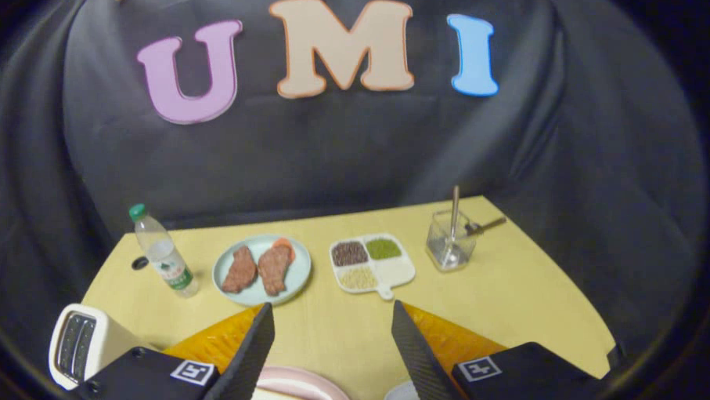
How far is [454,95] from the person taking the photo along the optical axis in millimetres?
683

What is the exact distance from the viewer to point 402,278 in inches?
18.46

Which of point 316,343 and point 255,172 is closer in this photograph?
point 316,343

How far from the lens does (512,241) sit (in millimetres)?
567

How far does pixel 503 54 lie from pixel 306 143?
2.467 feet

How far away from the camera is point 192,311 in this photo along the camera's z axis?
37.6cm

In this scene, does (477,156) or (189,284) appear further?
(477,156)

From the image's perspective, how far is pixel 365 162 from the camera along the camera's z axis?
2.450 feet

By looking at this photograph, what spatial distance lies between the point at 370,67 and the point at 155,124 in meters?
0.64

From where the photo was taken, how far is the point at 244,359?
0.07 metres

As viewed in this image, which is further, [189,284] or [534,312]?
[189,284]

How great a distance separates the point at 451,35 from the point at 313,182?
687 mm

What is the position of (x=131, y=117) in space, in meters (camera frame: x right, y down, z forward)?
(-0.661, -0.292, 0.507)

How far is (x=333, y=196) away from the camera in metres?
0.78

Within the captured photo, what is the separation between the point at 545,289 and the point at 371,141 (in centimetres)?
62.5

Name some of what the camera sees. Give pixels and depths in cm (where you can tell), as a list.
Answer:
- clear glass (450, 240)
- white toaster (78, 342)
- pink plate (339, 399): 23.1 cm
- small dark cap (139, 262): 48.0 cm
- yellow table (520, 291): 41.0 cm
- light blue plate (302, 267): 49.7 cm

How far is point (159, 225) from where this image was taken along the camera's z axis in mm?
349

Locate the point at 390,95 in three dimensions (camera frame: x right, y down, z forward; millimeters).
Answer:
(101, -333, 657)
